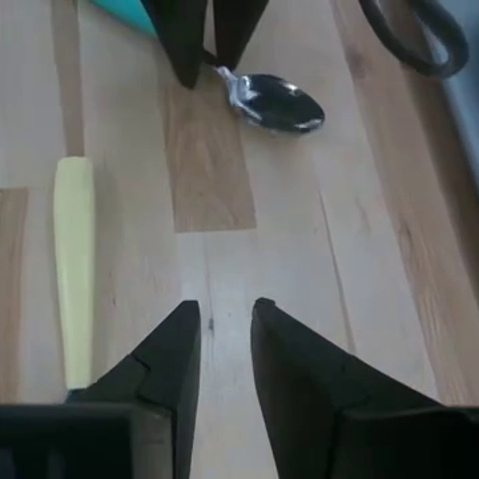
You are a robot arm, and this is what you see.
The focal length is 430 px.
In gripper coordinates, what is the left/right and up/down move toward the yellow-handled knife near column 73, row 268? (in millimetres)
left by 61 millimetres, down by 25 millimetres

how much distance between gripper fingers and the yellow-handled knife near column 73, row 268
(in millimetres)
108 millimetres

